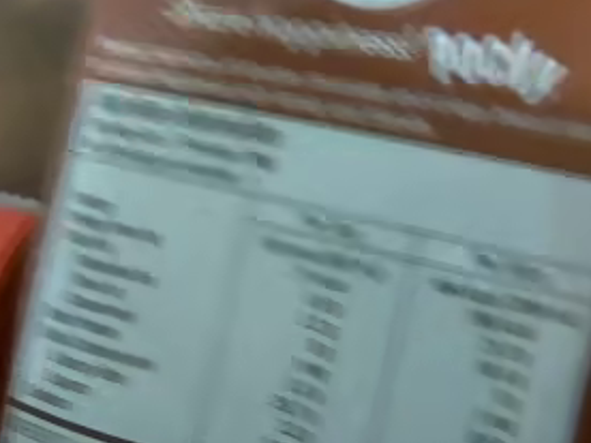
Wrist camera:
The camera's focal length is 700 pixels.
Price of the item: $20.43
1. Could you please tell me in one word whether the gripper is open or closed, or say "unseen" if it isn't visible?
Unseen
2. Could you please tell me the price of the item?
The price of the item is $20.43.
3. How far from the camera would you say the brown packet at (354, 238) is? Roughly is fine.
8 cm
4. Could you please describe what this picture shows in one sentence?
It is a blurry close-up of a brown package with a pale panel printed with a table of dark text, and a bit of something red at the left edge.
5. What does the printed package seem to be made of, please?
It may be plastic or card, but the picture is too blurry to be sure.
